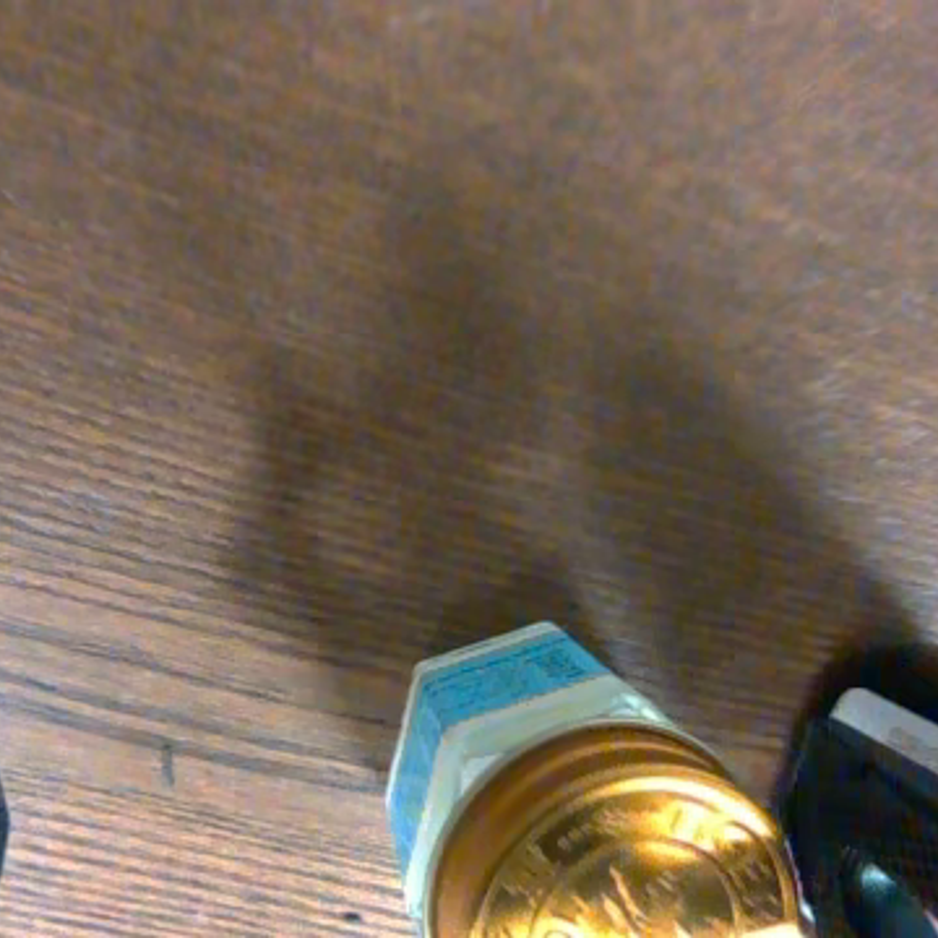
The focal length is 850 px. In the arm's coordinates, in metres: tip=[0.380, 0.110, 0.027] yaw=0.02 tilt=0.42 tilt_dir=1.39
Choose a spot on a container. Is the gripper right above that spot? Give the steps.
Container: pixel (577, 829)
Spot straight below the gripper: (375, 672)
Offset right in the image ≈ 0.017 m
Offset up in the image ≈ -0.001 m
Image right, in the arm's axes = (cos(yaw), sin(yaw)) = (cos(0.02), sin(0.02)) = (1.000, 0.020)
Image up, in the arm's axes = (-sin(yaw), cos(yaw)) = (-0.020, 1.000)
Move = offset right · image right + offset up · image up = 0.017 · (1.000, 0.020) + (-0.001) · (-0.020, 1.000) = (0.017, -0.001) m
Goal = tip + move = (0.380, 0.110) + (0.017, -0.001) = (0.397, 0.109) m
Length of the move = √(0.017² + (-0.001)²) = 0.017 m
Lined up (within 0.02 m)? 0.017 < 0.02, so yes
